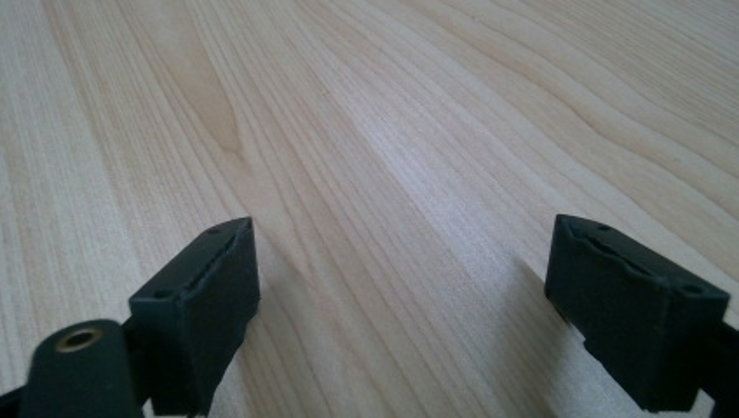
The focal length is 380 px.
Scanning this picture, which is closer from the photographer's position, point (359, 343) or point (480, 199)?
point (359, 343)

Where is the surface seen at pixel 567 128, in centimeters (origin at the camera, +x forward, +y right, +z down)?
(12.9, 6.8, -2.8)

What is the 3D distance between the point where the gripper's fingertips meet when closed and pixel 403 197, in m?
0.011

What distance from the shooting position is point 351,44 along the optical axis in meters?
0.151

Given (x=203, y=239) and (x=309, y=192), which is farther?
(x=309, y=192)

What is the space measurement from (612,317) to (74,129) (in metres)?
0.166

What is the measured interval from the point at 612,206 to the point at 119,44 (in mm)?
191

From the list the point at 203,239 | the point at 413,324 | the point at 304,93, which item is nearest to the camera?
the point at 203,239

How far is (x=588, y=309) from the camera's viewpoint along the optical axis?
0.244 feet

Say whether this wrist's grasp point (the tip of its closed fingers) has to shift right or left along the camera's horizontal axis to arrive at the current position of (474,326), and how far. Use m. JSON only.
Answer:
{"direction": "right", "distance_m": 0.018}

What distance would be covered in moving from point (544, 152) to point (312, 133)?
7.7 centimetres

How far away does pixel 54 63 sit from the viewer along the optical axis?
14.7 centimetres

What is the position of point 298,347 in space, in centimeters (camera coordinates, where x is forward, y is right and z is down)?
(9.4, -1.7, 3.5)

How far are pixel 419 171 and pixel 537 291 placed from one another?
0.049 meters

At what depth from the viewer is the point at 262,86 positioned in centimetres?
14.0

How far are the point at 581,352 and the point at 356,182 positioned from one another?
0.249ft

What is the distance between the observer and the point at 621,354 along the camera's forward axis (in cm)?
6.7

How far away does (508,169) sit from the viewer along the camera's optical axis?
0.395 feet

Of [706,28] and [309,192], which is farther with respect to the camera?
[706,28]

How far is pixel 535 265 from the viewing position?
0.342 feet

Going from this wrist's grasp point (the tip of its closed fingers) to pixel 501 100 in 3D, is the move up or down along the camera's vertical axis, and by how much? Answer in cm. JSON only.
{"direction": "up", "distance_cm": 4.5}

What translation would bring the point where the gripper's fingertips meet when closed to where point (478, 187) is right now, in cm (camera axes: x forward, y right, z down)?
(0.5, 2.5, -1.3)

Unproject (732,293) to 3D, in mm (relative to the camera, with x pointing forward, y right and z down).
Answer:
(100, 97, 23)

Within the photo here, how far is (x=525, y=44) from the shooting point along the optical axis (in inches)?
5.92

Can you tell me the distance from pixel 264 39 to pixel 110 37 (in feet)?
0.209

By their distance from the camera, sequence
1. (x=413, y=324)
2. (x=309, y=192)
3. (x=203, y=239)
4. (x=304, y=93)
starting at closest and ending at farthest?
1. (x=203, y=239)
2. (x=413, y=324)
3. (x=309, y=192)
4. (x=304, y=93)

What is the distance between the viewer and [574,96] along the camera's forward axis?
136 millimetres
